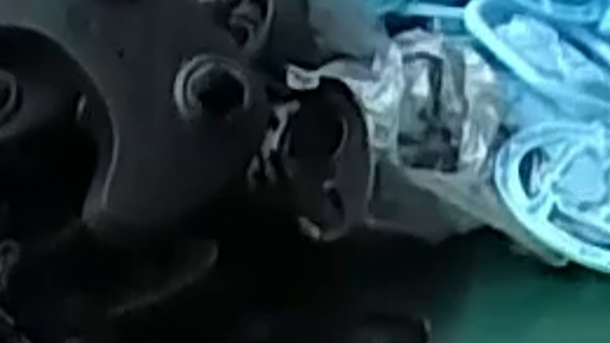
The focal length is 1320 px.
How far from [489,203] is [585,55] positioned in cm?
17.5

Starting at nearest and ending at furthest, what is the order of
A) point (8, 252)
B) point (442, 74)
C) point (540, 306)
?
point (8, 252) → point (540, 306) → point (442, 74)

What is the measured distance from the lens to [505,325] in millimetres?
557

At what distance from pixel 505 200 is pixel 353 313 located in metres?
0.095

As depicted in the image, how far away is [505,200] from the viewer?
58.5cm

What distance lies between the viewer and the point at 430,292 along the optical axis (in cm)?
56.3

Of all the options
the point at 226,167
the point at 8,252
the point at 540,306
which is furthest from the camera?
the point at 540,306

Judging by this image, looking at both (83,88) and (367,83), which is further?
(367,83)

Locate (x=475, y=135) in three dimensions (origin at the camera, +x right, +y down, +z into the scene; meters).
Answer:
(0.079, -0.017, 0.619)

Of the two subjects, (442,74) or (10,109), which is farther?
(442,74)

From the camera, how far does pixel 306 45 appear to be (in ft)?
2.071

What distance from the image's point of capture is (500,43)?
687 millimetres

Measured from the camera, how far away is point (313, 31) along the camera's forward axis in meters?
0.630

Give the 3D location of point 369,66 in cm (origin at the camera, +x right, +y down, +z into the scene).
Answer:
(3.1, -5.0, 63.0)

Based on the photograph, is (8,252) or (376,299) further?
(376,299)

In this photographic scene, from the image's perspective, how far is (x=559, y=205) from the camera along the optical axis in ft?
1.944

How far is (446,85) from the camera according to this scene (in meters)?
0.626

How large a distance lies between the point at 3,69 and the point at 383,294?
183 millimetres

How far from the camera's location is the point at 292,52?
0.629 meters

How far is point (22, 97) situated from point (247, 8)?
109 millimetres

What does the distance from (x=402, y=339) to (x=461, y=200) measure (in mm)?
87

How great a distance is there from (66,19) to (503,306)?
0.732 feet

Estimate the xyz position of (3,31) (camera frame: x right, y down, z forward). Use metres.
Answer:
(-0.110, -0.051, 0.477)
